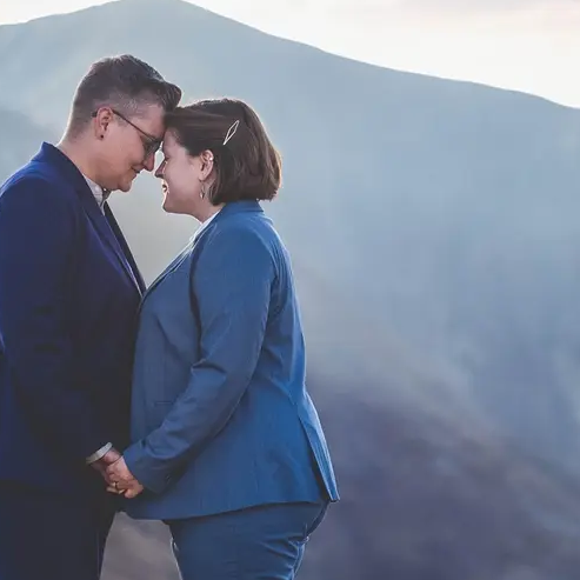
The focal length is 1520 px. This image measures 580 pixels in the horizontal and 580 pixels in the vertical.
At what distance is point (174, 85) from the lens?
3341mm

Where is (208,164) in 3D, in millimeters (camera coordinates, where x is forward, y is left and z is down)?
(3094, 165, -254)

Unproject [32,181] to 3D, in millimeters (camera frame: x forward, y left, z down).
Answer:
(3173, 538, -226)

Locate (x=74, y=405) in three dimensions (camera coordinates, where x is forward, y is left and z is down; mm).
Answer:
(3038, 434, 232)

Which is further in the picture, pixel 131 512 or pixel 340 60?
pixel 340 60

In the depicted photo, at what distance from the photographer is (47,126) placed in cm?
1627

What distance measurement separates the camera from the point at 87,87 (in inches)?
130

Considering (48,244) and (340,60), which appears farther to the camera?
(340,60)

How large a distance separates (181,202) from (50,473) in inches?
24.4

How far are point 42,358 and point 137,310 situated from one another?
0.28 meters

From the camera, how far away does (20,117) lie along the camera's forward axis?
642 inches

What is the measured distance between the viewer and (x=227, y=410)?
2.94m

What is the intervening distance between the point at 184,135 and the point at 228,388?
1.82 ft

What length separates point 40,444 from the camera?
3091 millimetres

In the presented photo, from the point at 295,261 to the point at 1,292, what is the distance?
13.7 meters

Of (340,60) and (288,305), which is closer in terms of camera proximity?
(288,305)

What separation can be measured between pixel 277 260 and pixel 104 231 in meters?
0.46

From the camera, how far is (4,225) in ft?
10.3

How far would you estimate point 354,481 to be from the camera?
1660 centimetres

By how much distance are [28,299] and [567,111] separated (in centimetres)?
1869

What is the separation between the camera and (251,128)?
310cm
